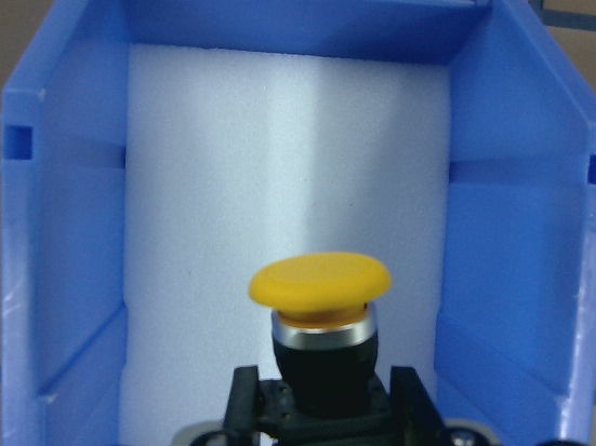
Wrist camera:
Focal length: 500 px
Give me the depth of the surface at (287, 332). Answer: roughly 14.3 centimetres
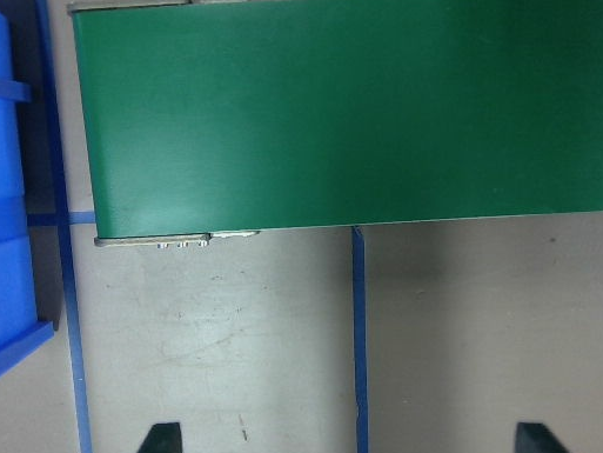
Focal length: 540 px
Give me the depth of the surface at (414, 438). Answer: roughly 47.0 centimetres
